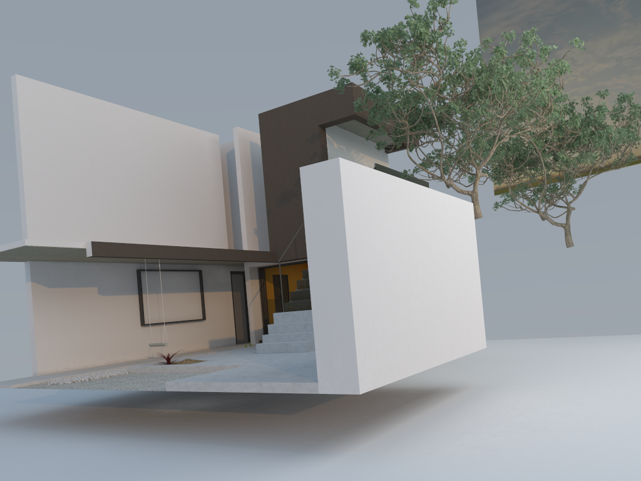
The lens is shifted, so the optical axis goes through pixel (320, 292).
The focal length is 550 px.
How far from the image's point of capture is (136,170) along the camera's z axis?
12829 mm

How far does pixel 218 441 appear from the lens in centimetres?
678

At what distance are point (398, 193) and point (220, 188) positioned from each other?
9448 millimetres

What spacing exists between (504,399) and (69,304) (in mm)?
8451

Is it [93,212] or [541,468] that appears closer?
[541,468]

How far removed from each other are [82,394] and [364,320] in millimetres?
9312

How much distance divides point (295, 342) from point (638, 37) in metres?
17.4

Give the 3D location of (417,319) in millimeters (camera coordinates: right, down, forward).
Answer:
(1181, 321, 6749)

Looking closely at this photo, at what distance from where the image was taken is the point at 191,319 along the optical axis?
1385 centimetres

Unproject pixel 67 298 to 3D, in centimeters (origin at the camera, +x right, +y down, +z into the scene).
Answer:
(-509, 11, 1113)

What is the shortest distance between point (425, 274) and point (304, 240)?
647 cm

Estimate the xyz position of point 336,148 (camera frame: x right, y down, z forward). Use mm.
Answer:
(391, -3529, 13550)

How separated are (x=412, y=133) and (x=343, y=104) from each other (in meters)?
2.36

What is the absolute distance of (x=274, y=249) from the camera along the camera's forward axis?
45.1 feet

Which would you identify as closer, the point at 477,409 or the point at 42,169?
the point at 477,409

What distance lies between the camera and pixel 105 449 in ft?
22.5

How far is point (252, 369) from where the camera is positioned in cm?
764

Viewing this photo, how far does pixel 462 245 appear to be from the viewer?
8414 millimetres

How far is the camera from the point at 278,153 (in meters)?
13.6

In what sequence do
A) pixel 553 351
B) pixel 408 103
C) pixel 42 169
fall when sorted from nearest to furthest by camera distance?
pixel 408 103
pixel 42 169
pixel 553 351

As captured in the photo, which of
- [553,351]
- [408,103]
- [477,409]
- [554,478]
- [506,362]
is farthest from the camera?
[553,351]

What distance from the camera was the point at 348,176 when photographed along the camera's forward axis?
562cm

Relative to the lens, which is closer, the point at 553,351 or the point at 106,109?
the point at 106,109
